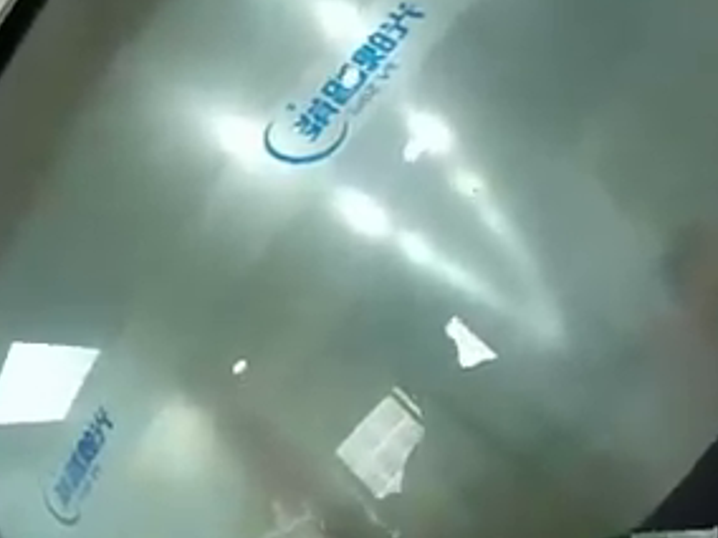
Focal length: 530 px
Input: distance from camera to point (140,59)? Tell me briefly.
Output: Looks like 75.6 cm.
Input: Which one is more in the foreground, point (130,185) or point (385,460)? Answer in a sentence.
Output: It's point (385,460).
Input: Which lies at a shorter distance from the camera: point (56,453) or point (678,162)? Tell me briefly.
Output: Closer: point (678,162)
Input: Of the two, point (165,339) and point (696,208), which is closest to the camera? Answer in a sentence.
Output: It looks like point (696,208) is nearer.
Input: Checking: how far is point (130,185) from point (56,453)? Tell me briefly.
Output: roughly 42.3 cm
Input: Point (165,339) to point (140,59), how far? Tell me briefly.
Output: Around 45.4 cm.
